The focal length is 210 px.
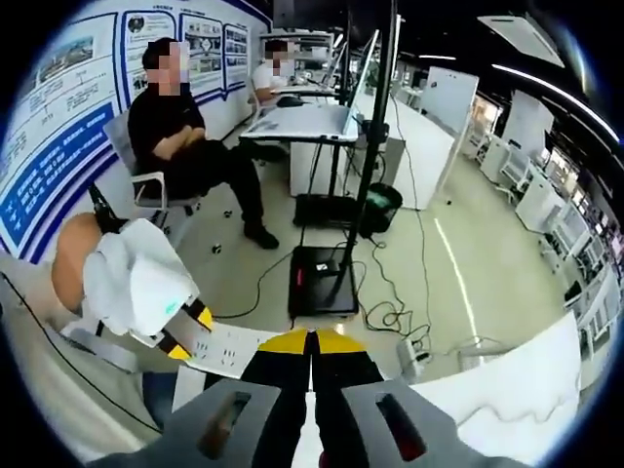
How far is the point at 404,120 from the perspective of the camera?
126.7 cm

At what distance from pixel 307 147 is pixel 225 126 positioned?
2.08 m

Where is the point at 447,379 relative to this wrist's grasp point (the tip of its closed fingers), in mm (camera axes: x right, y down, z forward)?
(195, 162, 75)

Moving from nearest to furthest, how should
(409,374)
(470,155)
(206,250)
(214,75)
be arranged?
(409,374)
(206,250)
(214,75)
(470,155)

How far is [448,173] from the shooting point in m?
1.56

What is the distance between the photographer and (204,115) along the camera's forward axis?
1939 mm

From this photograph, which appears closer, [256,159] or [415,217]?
[256,159]

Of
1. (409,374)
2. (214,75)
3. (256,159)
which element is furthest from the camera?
(214,75)

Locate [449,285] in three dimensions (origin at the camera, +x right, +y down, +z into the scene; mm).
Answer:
(955, 331, 1154)

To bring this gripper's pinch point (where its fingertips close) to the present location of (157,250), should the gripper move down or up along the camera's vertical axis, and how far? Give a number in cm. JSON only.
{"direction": "up", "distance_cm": 4.6}

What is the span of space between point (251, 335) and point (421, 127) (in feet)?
5.27

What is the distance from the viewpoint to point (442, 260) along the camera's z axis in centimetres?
130.1

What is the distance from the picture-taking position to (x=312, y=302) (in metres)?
1.02

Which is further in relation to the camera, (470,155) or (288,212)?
(470,155)

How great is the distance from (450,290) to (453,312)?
0.17 meters

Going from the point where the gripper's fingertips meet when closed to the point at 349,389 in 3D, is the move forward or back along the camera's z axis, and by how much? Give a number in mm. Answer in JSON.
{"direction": "back", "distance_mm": 75}

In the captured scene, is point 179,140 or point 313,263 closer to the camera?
point 179,140

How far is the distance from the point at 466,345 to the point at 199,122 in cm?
205.6

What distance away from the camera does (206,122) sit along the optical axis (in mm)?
2041

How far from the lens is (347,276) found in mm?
1127

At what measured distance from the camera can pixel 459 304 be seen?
104.8cm

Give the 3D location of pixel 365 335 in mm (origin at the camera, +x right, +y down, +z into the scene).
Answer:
(277, 509, 946)

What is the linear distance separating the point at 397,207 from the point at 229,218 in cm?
121.6

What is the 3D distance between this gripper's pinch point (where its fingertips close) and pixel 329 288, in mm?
971

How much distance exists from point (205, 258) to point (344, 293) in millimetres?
905

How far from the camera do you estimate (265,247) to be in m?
1.29

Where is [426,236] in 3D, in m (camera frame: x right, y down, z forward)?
(0.925, -0.007, 1.466)
